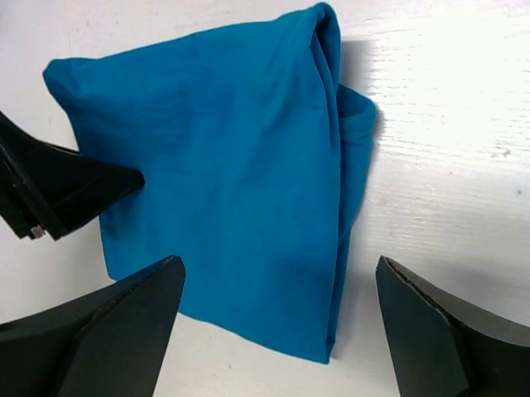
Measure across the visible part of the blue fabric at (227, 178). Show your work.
Physical size ≈ 23.0 cm
Opposite edges: (197, 33), (263, 345)
Size in the image = √((263 − 197)² + (345 − 33)²) = 319 px
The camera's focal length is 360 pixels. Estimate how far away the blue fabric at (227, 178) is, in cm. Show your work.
Distance from the camera = focal length × physical size / size in the image = 360 × 23.0 / 319 = 26.0 cm
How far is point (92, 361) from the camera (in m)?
0.08
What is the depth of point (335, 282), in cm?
25.3
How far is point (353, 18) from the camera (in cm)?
22.9
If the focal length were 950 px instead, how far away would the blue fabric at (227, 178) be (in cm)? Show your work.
Distance from the camera = focal length × physical size / size in the image = 950 × 23.0 / 319 = 68.5 cm
